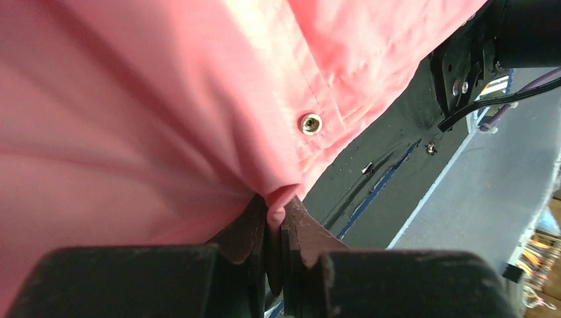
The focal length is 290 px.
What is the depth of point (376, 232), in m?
0.221
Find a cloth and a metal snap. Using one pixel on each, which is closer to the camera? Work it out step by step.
Cloth: at (160, 92), depth: about 10.7 cm
Metal snap: at (310, 122), depth: about 13.7 cm
Depths: 10.7 < 13.7
Closer: cloth
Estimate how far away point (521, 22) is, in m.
0.223
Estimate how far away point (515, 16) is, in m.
0.226
